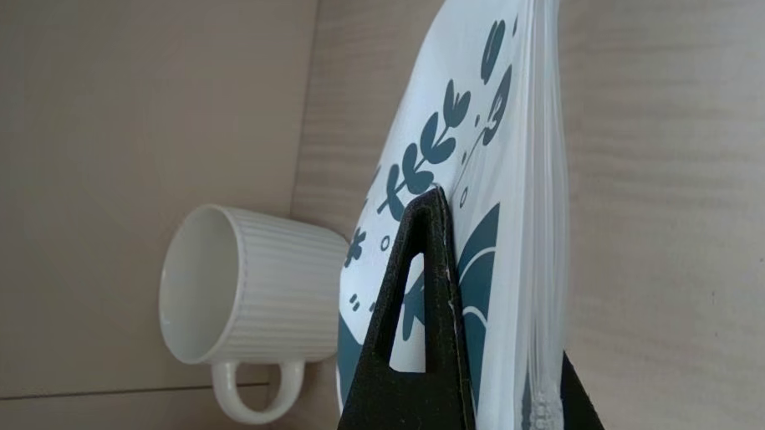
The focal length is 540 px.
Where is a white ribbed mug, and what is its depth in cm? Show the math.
Pixel: (248, 295)
Edges: (231, 416), (264, 215)
Apparent span = √((264 − 231)² + (416 − 215)²) = 204 px
Actual span ≈ 11.6 cm
Depth = focal length × actual span / apparent span = 540 × 11.6 / 204 = 30.7 cm
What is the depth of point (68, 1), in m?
0.317
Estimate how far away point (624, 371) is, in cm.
24.7
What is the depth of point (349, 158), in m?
0.401
